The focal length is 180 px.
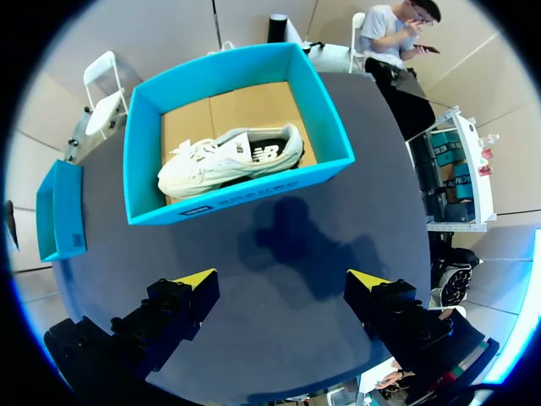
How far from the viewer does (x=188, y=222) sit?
0.348 meters

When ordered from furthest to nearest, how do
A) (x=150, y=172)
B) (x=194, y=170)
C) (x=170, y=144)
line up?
(x=170, y=144)
(x=150, y=172)
(x=194, y=170)

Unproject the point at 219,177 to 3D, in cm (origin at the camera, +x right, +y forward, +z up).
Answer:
(-10.5, 28.0, 5.1)

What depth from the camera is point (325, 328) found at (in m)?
0.362

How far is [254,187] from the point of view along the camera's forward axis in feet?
0.792

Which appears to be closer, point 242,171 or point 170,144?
point 242,171

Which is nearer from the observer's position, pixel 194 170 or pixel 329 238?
pixel 194 170

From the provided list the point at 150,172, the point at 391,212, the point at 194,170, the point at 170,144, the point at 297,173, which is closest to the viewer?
the point at 297,173

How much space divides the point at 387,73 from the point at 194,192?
114.8cm

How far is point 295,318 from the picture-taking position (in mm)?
357

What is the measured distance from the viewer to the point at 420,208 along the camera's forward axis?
1.369 ft

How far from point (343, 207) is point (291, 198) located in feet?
0.400

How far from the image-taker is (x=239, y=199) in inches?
12.07

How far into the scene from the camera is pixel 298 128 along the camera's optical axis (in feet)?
1.266

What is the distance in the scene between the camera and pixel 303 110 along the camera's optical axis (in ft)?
1.195

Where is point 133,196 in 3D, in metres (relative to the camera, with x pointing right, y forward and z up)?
(-0.251, 0.223, 0.019)

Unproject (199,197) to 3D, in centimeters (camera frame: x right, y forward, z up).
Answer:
(-11.0, 22.0, 1.4)

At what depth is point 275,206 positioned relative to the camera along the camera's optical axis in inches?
14.60

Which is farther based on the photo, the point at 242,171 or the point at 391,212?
the point at 391,212

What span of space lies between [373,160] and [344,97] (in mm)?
200

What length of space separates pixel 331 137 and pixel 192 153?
24.1cm

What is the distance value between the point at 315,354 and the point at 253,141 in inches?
21.41

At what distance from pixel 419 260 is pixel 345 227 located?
0.298 meters
